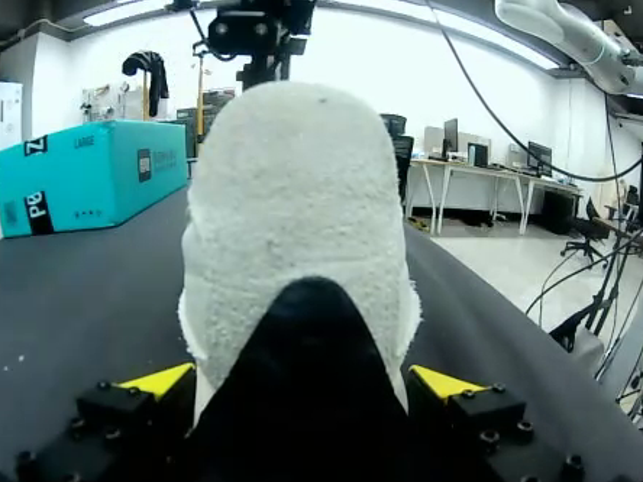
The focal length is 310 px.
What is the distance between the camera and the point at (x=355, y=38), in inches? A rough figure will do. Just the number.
111

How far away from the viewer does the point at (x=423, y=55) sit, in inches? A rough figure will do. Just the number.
116

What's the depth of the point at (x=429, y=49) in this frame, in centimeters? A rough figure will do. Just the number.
292

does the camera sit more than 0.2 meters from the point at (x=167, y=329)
No.

